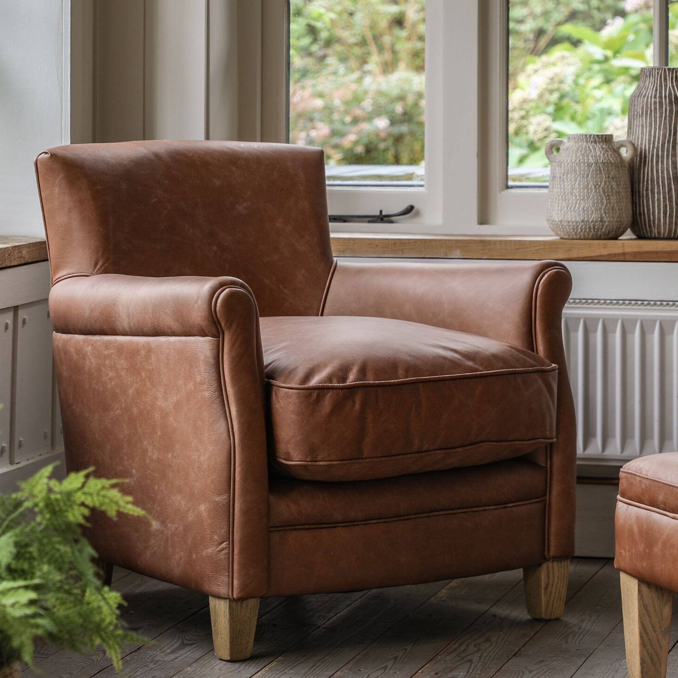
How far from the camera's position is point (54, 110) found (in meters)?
4.75

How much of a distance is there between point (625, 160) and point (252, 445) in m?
1.91

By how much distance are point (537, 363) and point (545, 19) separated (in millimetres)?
1972

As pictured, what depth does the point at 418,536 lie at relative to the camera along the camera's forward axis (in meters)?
3.52

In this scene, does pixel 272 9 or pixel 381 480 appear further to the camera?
pixel 272 9

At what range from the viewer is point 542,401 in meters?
3.63

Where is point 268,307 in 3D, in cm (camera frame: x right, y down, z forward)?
(-15, -7, 447)

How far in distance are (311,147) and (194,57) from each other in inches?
23.7

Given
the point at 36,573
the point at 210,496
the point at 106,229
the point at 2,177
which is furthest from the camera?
the point at 2,177

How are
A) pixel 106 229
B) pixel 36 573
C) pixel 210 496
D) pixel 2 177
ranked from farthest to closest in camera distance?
pixel 2 177
pixel 106 229
pixel 210 496
pixel 36 573

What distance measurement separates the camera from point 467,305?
13.3ft

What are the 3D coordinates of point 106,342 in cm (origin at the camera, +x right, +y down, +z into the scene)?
(-41, 1, 355)

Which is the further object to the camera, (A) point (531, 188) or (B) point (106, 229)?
(A) point (531, 188)

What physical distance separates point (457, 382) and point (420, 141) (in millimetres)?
2252

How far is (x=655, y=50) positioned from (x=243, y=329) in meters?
2.41

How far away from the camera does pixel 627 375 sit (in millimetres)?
4852

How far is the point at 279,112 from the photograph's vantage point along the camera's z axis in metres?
5.68

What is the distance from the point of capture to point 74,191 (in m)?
3.89

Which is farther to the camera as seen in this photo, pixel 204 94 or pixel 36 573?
pixel 204 94

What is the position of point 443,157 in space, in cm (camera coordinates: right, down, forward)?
(28, -48, 543)

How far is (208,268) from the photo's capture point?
14.0 feet

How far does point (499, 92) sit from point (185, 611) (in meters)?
2.04

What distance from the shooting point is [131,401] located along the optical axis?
3.51 metres
